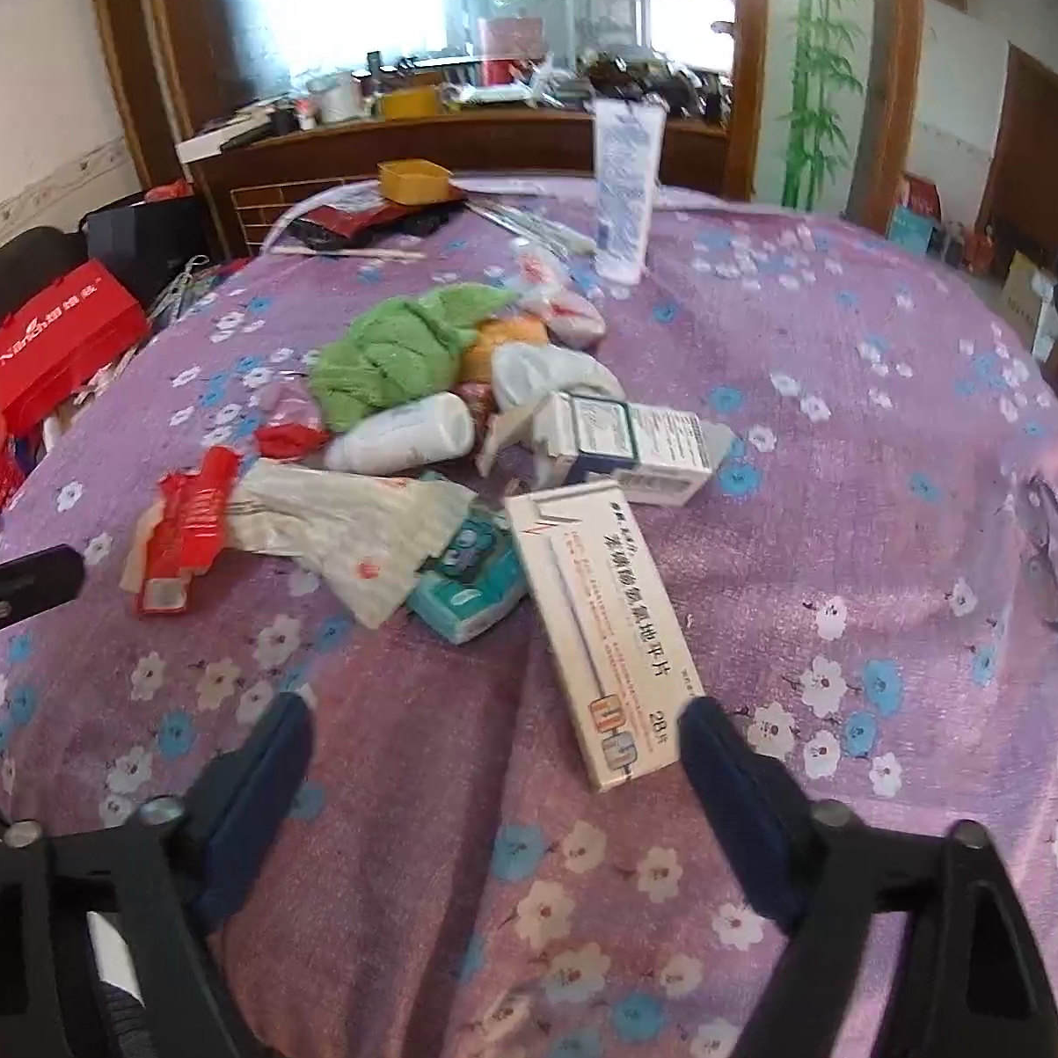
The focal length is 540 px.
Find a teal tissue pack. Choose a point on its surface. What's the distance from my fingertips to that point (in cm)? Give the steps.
Where the fingertips would meet: pixel (500, 702), depth ≈ 12.9 cm
Teal tissue pack: pixel (475, 575), depth ≈ 21.9 cm
Ahead = object depth − fingertip depth = 21.9 − 12.9 = 9.0 cm
Right of the fingertips ≈ -1.0 cm
Down from the fingertips ≈ -2.8 cm
Straight-line distance = √(ahead² + right² + down²) = √(9.0² + (-1.0)² + (-2.8)²) = 9.5 cm
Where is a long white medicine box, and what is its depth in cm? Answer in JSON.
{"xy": [602, 623], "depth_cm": 19.1}
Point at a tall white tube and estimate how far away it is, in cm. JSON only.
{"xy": [624, 197], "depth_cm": 35.4}
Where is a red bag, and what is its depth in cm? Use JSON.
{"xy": [62, 342], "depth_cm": 72.0}
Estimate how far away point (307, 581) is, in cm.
24.8
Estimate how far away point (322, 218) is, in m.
0.455
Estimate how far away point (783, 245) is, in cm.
48.6
